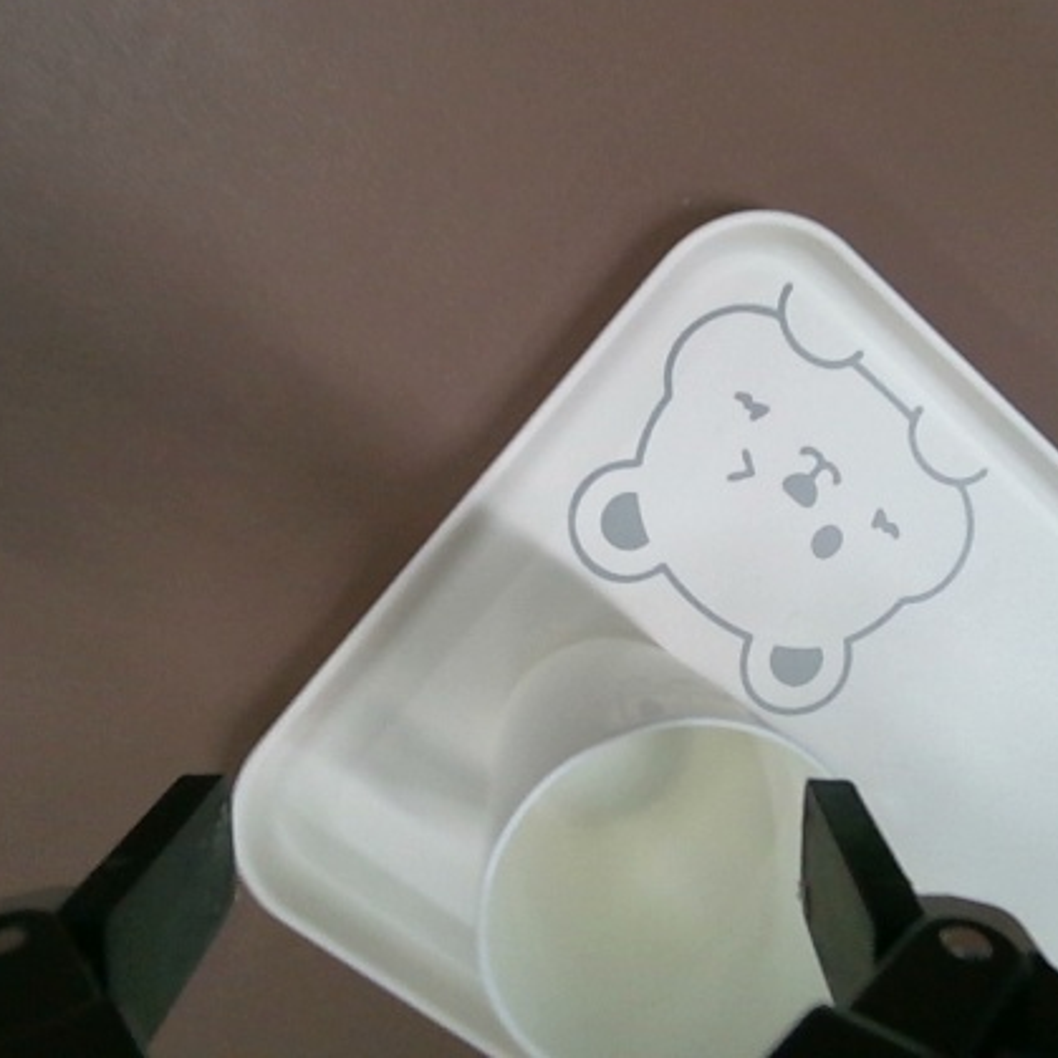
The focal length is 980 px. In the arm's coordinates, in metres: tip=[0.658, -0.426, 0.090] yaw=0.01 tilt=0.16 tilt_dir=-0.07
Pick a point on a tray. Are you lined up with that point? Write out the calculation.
Tray: pixel (768, 483)
Spot straight below the gripper: (510, 803)
Gap right in the image: about 0.077 m
Gap up in the image: about 0.045 m
Image right, in the arm's axes = (cos(yaw), sin(yaw)) = (cos(0.01), sin(0.01)) = (1.000, 0.010)
Image up, in the arm's axes = (-sin(yaw), cos(yaw)) = (-0.010, 1.000)
Move = gap right * image right + gap up * image up = 0.077 * (1.000, 0.010) + 0.045 * (-0.010, 1.000) = (0.077, 0.046) m
Target = tip + move = (0.658, -0.426) + (0.077, 0.046) = (0.735, -0.380) m
Distance to move = sqrt(0.077^2 + 0.046^2) = 0.090 m
Lined up (within 0.02 m)? 0.090 >= 0.02, so no
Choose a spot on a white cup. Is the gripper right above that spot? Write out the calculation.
White cup: pixel (597, 938)
Spot straight below the gripper: (510, 803)
Gap right in the image: about 0.021 m
Gap up in the image: about -0.050 m
Image right, in the arm's axes = (cos(yaw), sin(yaw)) = (cos(0.01), sin(0.01)) = (1.000, 0.010)
Image up, in the arm's axes = (-sin(yaw), cos(yaw)) = (-0.010, 1.000)
Move = gap right * image right + gap up * image up = 0.021 * (1.000, 0.010) + (-0.050) * (-0.010, 1.000) = (0.022, -0.050) m
Target = tip + move = (0.658, -0.426) + (0.022, -0.050) = (0.680, -0.476) m
Distance to move = sqrt(0.022^2 + (-0.050)^2) = 0.055 m
Lined up (within 0.02 m)? 0.055 >= 0.02, so no
